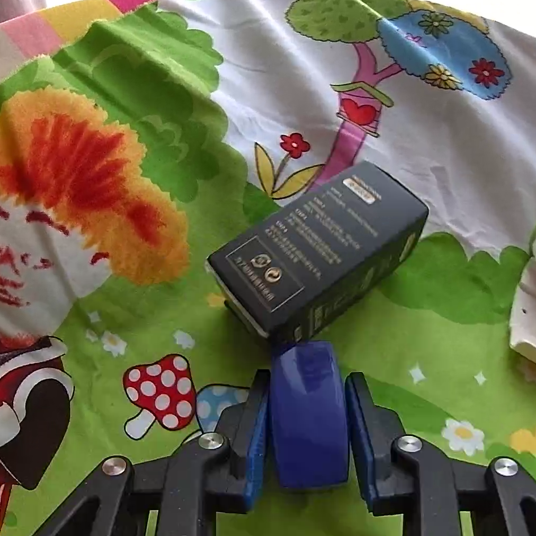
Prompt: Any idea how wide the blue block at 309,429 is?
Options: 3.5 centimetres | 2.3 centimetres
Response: 2.3 centimetres

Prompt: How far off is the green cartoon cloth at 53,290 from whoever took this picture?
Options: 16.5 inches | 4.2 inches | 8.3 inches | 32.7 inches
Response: 4.2 inches

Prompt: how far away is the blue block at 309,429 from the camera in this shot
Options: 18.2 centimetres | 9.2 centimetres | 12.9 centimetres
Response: 9.2 centimetres

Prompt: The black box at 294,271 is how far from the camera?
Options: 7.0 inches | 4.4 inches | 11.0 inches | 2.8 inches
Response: 4.4 inches

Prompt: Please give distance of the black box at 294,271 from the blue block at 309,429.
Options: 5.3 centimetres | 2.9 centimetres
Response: 5.3 centimetres

